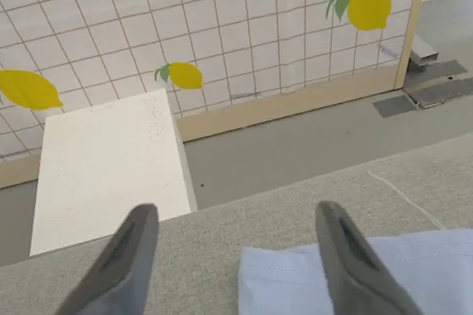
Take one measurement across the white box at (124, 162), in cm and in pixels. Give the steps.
Actual size: about 23.7 cm
Endpoints: (37, 187), (183, 147)
Size in pixels = sqrt((183 - 37)^2 + (187 - 147)^2) = 151 px
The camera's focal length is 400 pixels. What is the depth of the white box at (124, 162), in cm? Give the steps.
Depth = focal length * actual size / size in pixels = 400 * 23.7 / 151 = 62.8 cm
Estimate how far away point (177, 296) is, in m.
0.232
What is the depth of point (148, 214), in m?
0.104
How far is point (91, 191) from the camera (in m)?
0.601
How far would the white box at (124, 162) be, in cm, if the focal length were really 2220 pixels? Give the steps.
Depth = focal length * actual size / size in pixels = 2220 * 23.7 / 151 = 348.4 cm
